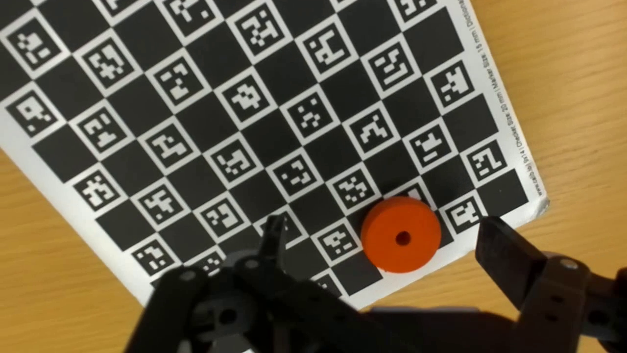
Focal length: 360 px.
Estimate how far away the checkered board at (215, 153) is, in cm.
16.0
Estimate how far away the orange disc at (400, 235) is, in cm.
16.9
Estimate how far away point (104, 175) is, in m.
0.160
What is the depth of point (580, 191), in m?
0.181
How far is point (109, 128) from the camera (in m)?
0.154
